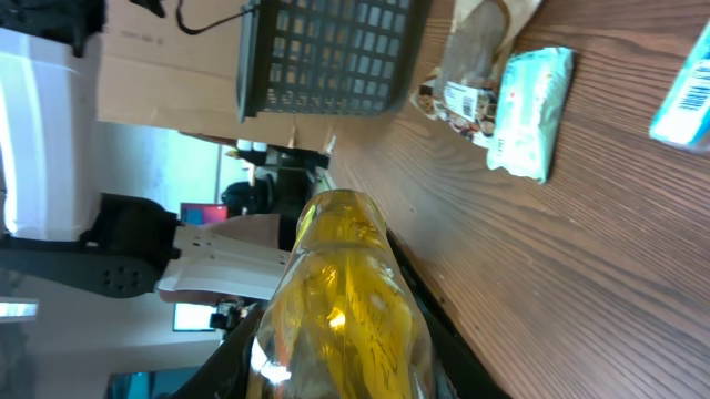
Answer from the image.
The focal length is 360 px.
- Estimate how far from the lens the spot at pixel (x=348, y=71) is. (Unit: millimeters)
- ~585 millimeters
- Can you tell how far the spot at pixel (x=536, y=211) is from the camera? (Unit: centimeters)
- ~36.8 centimeters
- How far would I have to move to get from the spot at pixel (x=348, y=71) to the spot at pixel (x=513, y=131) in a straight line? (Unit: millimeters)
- ~305 millimeters
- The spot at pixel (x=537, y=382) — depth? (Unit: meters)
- ~0.350 meters
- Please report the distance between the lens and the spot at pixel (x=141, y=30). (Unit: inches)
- ~29.8 inches
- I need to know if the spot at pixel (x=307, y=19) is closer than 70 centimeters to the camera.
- Yes
